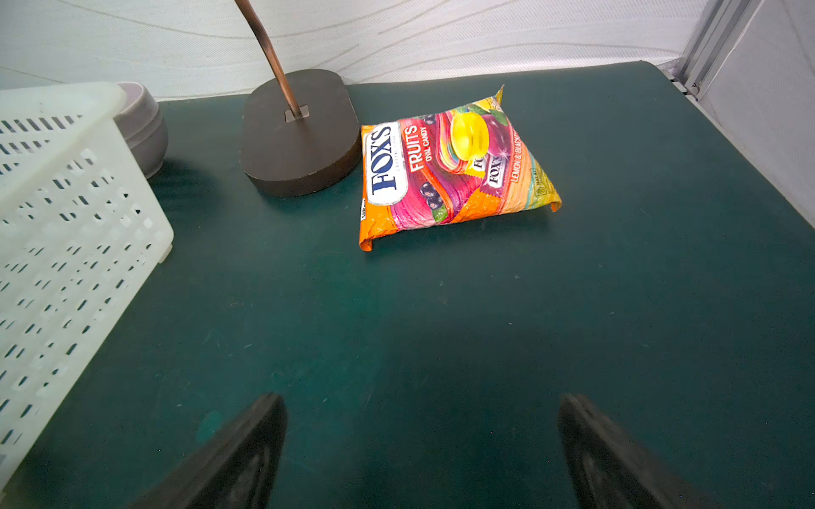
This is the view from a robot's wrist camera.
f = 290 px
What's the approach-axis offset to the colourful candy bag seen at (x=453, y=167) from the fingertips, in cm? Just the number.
17.0
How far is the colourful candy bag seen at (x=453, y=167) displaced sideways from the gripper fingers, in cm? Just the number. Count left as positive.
-2.9
